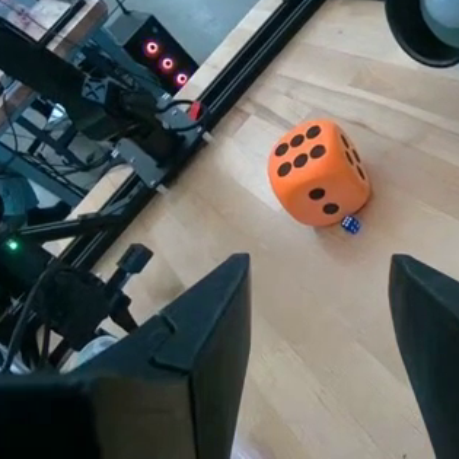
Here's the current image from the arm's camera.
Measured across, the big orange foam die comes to 9.1 centimetres.
